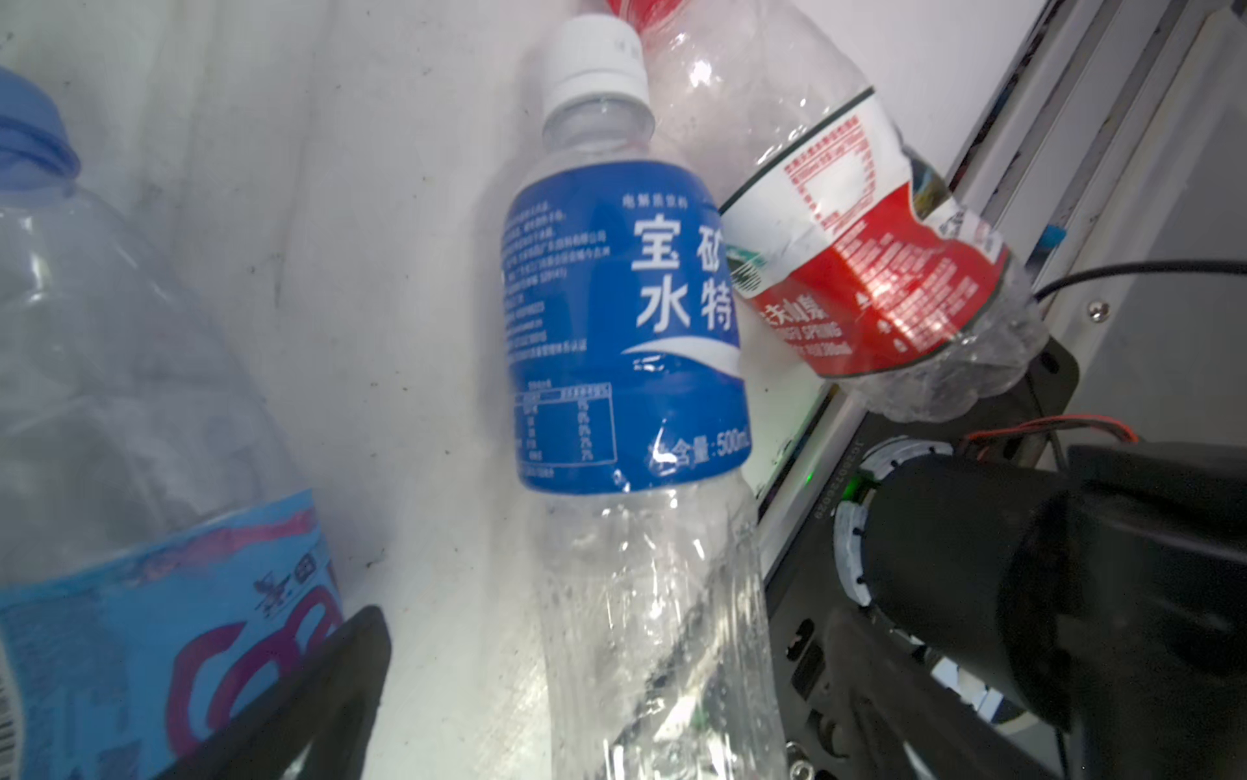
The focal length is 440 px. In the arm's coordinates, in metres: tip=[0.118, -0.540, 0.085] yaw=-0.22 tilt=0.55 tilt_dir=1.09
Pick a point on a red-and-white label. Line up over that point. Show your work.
Red-and-white label: at (868, 283)
Spot straight below the gripper: (605, 628)
Error right in the image ≈ 0.070 m
Error up in the image ≈ 0.076 m
Image right, in the arm's axes = (cos(yaw), sin(yaw)) = (cos(-0.22), sin(-0.22)) = (0.976, -0.218)
Image up, in the arm's axes = (-sin(yaw), cos(yaw)) = (0.218, 0.976)
Move = error right × image right + error up × image up = 0.070 × (0.976, -0.218) + 0.076 × (0.218, 0.976) = (0.085, 0.059) m
New position = tip + move = (0.118, -0.540) + (0.085, 0.059) = (0.203, -0.481) m
Length of the move = √(0.085² + 0.059²) = 0.103 m
Lined up to begin with (within 0.02 m)? 0.103 ≥ 0.02, so no
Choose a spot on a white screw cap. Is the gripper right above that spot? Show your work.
White screw cap: at (595, 66)
Spot straight below the gripper: (605, 628)
Error right in the image ≈ 0.000 m
Error up in the image ≈ 0.130 m
Image right, in the arm's axes = (cos(yaw), sin(yaw)) = (cos(-0.22), sin(-0.22)) = (0.976, -0.218)
Image up, in the arm's axes = (-sin(yaw), cos(yaw)) = (0.218, 0.976)
Move = error right × image right + error up × image up = 0.000 × (0.976, -0.218) + 0.130 × (0.218, 0.976) = (0.028, 0.127) m
New position = tip + move = (0.118, -0.540) + (0.028, 0.127) = (0.146, -0.413) m
Length of the move = √(0.028² + 0.127²) = 0.130 m
Lined up (within 0.02 m)? 0.130 ≥ 0.02, so no
